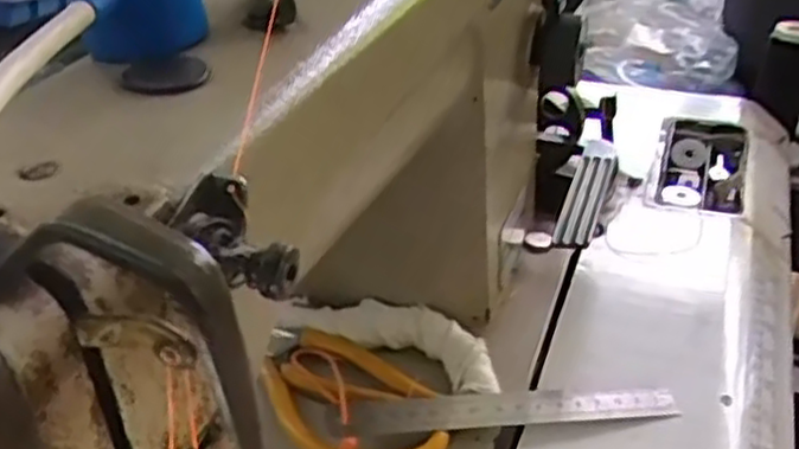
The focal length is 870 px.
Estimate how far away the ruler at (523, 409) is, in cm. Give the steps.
Endpoints: (324, 420), (674, 398)
Actual size: about 17.0 cm
Size in the image = sqrt((674 - 324)^2 + (420 - 398)^2) = 351 px
Depth = focal length * actual size / size in the image = 870 * 17.0 / 351 = 42.1 cm
